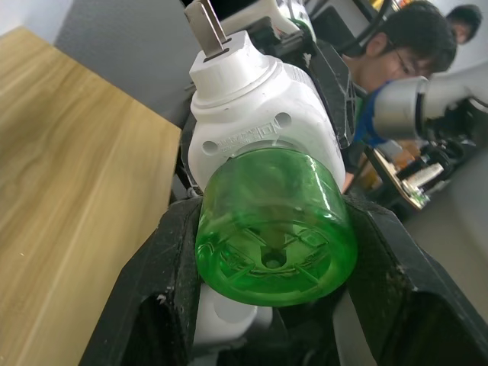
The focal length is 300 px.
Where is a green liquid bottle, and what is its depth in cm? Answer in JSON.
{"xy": [275, 228], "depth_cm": 7.1}
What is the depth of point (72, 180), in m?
0.35
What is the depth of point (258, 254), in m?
0.08
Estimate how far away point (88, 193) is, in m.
0.35
